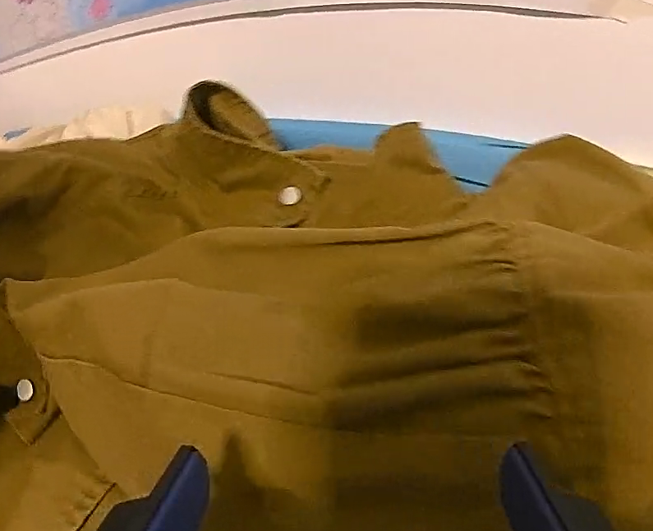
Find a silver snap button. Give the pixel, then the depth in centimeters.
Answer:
[24, 389], 22.5 centimeters

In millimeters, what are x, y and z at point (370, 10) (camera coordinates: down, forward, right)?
(-184, 329, 29)

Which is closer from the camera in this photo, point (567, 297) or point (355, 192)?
point (567, 297)

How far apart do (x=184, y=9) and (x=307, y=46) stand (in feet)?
0.407

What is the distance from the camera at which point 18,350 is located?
0.235m

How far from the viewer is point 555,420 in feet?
0.416

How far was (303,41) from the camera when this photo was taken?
36.9cm

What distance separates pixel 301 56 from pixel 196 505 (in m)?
0.356

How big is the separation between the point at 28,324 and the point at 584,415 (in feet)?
0.722

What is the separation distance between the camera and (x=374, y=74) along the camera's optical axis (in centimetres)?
36.0

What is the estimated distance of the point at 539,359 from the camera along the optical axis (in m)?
0.134

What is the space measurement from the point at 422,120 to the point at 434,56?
0.171 feet

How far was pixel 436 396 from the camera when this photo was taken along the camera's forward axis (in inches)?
5.49

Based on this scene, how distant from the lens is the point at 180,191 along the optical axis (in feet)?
1.086

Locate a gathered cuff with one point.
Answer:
(480, 329)

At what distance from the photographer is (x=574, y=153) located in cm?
23.2

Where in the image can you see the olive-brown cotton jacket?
[266,329]

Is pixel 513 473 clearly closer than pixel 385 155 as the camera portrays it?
Yes

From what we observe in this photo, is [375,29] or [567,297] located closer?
[567,297]

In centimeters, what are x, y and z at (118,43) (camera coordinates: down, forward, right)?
(-23.0, 44.9, -20.9)
